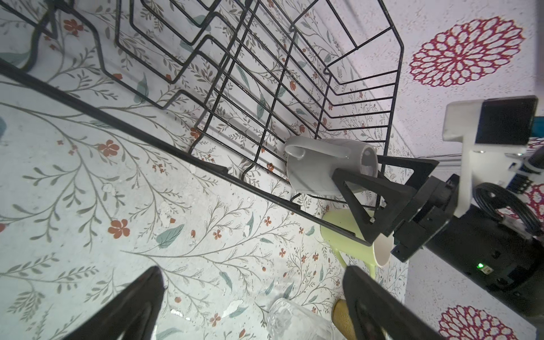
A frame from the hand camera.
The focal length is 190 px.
How far forward of the tool tip is the grey mug, along the tool axis? Tell me briefly. 165 mm more.
Give the horizontal offset in the image from the fingertips to the grey mug. Tell me briefly. Looks like 87 mm to the right.
